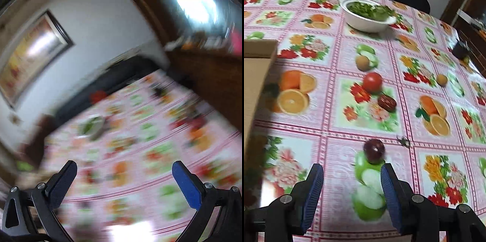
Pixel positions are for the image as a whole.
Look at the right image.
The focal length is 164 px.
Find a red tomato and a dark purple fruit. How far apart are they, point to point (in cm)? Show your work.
Red tomato: pixel (372, 82), depth ~ 24.3 cm
Dark purple fruit: pixel (373, 149), depth ~ 18.4 cm
Gap across the image ~ 9.5 cm
Depth gap = 24.3 - 18.4 = 5.9 cm
Straight-line distance = sqrt(gap across the image**2 + depth gap**2) = sqrt(9.5**2 + 5.9**2) = 11.2 cm
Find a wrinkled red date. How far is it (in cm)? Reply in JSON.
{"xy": [387, 103], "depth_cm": 23.8}
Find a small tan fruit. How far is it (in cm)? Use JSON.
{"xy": [442, 80], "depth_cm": 31.8}
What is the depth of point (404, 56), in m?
0.348
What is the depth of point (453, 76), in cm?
37.3
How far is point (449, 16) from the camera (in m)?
1.152
